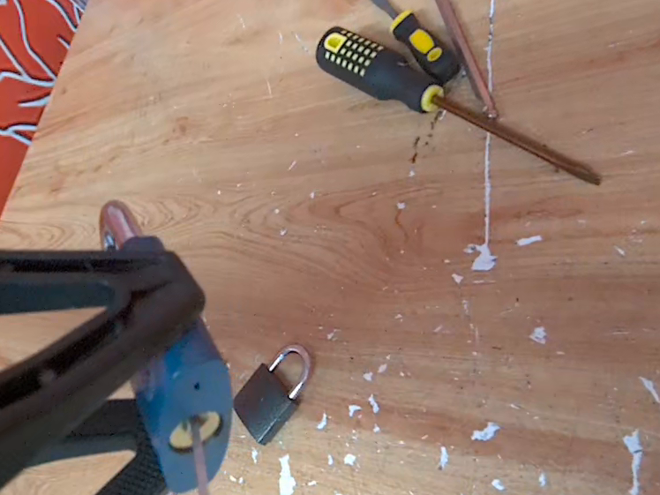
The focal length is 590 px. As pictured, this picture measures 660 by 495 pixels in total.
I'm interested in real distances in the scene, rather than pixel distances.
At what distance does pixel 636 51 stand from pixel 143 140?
378 mm

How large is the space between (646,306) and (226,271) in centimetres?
23.5

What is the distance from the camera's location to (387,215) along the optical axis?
0.34m

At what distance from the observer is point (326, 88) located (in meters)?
0.41

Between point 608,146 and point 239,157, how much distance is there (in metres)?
0.24

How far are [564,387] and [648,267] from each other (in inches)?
2.17

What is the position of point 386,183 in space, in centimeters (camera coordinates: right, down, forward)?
(2.9, -3.3, 34.9)

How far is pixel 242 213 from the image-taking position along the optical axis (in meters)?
0.41

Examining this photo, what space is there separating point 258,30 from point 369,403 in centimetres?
31.8

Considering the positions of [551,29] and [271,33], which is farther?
[271,33]

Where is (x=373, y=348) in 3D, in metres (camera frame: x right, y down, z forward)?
(0.020, 0.049, 0.308)

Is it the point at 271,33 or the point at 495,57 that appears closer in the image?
the point at 495,57

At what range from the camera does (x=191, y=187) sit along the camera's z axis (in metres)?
0.45

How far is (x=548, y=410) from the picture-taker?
254 mm

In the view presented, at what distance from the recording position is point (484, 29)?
0.36 m

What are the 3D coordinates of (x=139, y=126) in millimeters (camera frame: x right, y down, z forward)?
(-179, -105, 537)

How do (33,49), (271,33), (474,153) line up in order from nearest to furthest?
(474,153), (271,33), (33,49)

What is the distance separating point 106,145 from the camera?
0.56 metres

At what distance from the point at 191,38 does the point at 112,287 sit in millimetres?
499

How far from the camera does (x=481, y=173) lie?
32.0cm

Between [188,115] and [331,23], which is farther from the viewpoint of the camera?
[188,115]

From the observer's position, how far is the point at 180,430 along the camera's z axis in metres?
0.11

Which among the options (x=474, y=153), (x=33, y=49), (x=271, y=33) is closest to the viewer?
(x=474, y=153)
